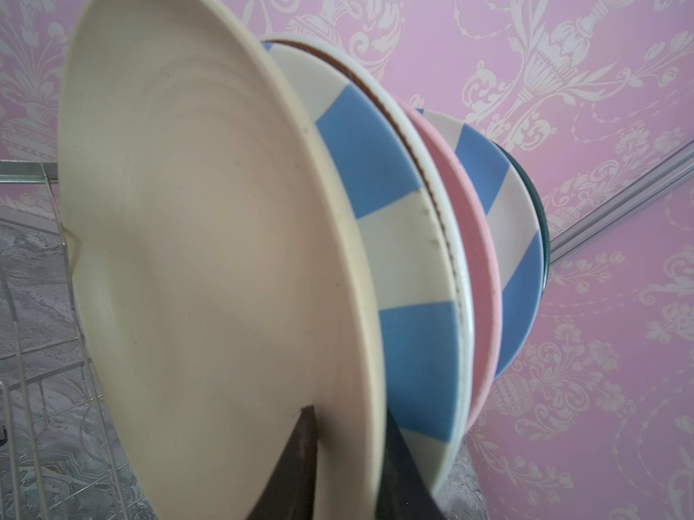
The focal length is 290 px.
Which side of the image would the cream plate at x=204, y=128 move toward on its way to the pink plate at x=490, y=282, the left or the right? right
Is the blue-and-white striped plate at x=441, y=376 farther from the gripper's fingertips than 50 mm, taking the shortest straight path? no
Can you tell me whether the gripper should move up or down in the image to get away from the pink plate at x=490, y=282? down
To reach the cream plate at x=204, y=128, which vertical direction in the picture must the blue-and-white striped plate at x=441, y=376 travel? up
